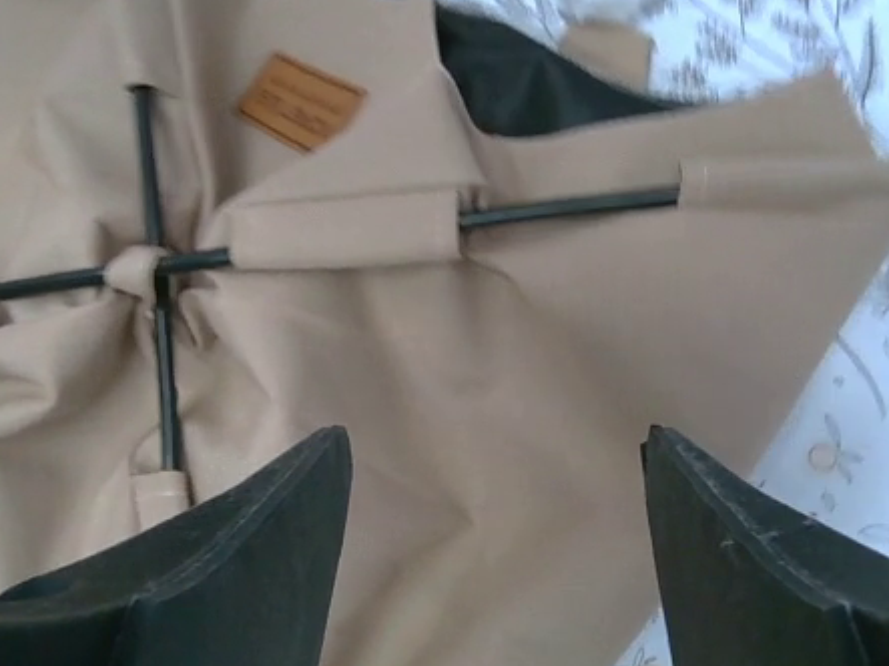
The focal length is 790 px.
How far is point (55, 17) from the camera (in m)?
0.32
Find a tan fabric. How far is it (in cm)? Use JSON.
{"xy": [617, 53], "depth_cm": 28.5}
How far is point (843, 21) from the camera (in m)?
0.26
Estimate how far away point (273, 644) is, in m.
0.10
